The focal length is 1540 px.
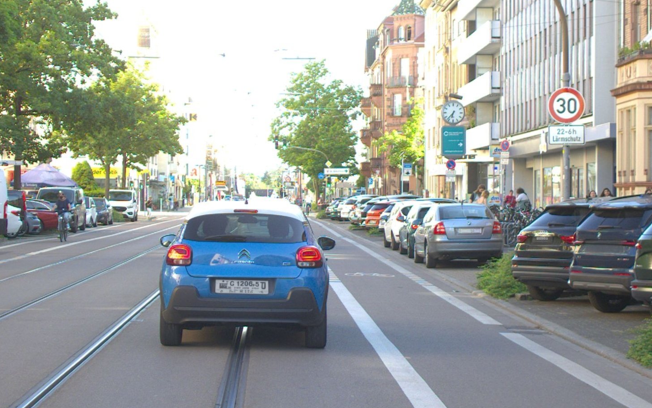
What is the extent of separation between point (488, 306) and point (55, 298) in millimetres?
6571

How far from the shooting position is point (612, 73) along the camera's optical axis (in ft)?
194

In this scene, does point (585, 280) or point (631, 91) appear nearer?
point (585, 280)

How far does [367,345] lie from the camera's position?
16.3 meters

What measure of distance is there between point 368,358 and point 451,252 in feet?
63.8

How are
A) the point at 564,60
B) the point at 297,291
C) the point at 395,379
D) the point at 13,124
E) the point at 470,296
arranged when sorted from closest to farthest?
the point at 395,379 < the point at 297,291 < the point at 470,296 < the point at 13,124 < the point at 564,60

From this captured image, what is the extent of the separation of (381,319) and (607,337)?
3.37m

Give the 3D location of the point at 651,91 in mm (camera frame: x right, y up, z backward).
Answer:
(9896, 3402, -47029)

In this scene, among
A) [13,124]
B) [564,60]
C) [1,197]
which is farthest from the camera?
[564,60]

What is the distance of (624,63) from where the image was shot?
58979 mm

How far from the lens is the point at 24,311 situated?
2009 centimetres

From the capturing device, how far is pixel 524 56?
79291 mm

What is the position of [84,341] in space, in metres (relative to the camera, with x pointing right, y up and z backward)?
(-2.53, -1.43, -16.11)

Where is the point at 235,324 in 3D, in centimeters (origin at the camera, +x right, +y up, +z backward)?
(-87, -113, -1467)

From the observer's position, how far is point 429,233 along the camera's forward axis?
37665 mm

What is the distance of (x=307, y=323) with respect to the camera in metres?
14.8

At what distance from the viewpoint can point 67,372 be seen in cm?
1335

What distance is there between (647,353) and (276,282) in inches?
152

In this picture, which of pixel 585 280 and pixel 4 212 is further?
pixel 4 212

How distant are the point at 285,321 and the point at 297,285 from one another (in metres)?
0.36

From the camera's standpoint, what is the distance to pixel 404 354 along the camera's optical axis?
15.6m

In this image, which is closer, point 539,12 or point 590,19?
point 590,19

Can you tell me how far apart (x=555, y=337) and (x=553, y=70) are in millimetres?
53980
